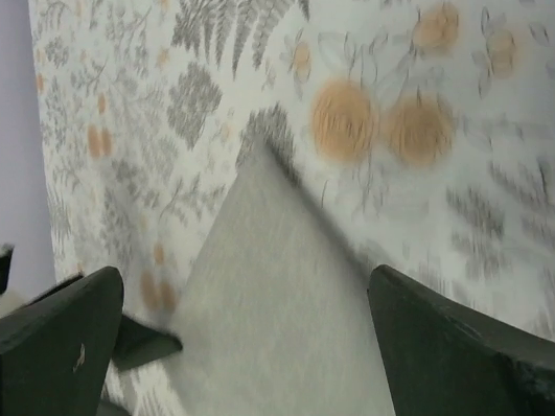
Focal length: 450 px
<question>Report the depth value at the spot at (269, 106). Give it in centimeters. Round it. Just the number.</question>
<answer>25</answer>
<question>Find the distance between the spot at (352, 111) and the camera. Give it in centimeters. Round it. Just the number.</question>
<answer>21</answer>
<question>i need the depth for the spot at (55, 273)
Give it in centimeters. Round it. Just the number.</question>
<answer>74</answer>
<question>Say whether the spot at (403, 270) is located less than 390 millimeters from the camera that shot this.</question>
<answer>Yes.</answer>
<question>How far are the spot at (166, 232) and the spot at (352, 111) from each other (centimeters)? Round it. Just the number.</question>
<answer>22</answer>
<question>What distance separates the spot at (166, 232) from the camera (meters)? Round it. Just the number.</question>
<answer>0.38</answer>
